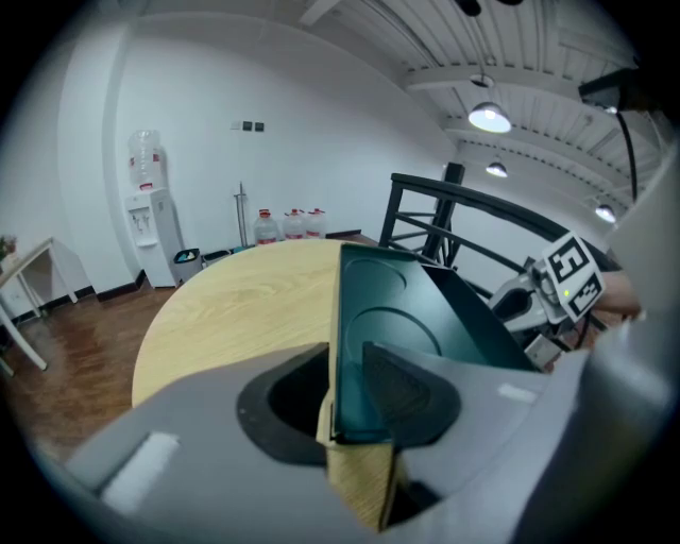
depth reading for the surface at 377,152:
2.08 m
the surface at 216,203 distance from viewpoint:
1.23 m
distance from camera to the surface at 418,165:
2.82 m
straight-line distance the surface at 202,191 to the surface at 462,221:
5.86 m
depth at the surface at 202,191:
1.09 m
